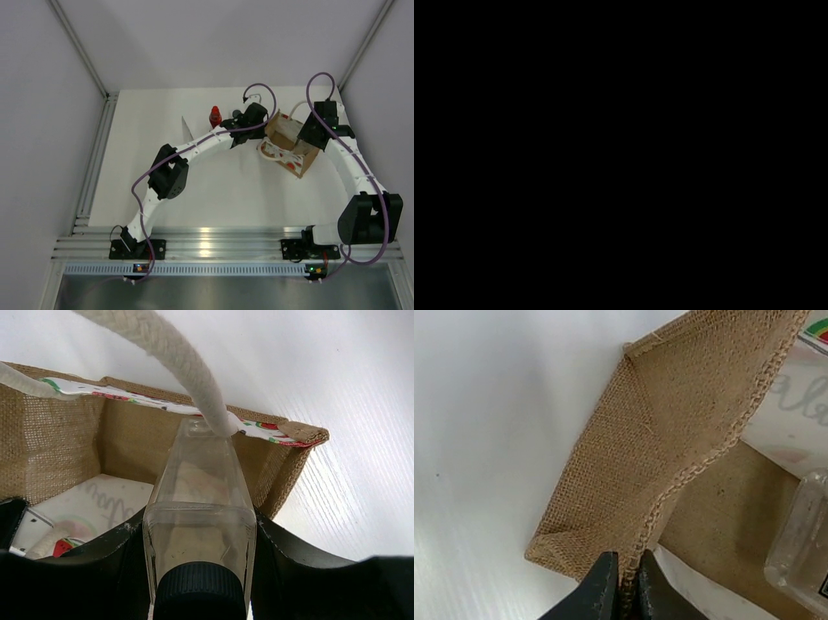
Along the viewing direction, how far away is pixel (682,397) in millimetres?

198 millimeters.

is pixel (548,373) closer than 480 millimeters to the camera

Yes.

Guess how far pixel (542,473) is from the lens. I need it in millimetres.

246 millimeters.

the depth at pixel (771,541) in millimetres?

303 millimeters.

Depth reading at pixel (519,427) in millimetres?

243 millimeters.

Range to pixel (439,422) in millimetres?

227 millimeters.

